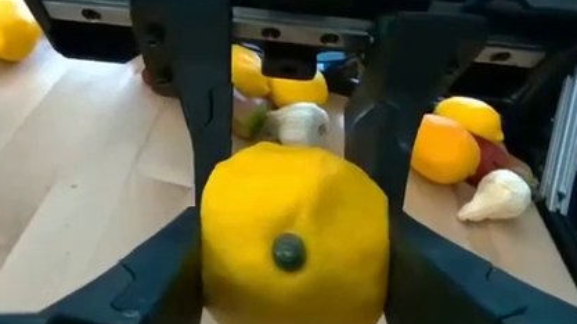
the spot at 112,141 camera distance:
349 millimeters
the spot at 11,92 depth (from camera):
354 millimeters
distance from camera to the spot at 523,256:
397 millimeters
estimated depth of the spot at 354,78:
490 millimeters
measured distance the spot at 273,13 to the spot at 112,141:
247 millimeters
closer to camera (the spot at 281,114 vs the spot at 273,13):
the spot at 273,13
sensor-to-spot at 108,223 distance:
295 millimeters
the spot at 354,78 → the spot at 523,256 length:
233 millimeters
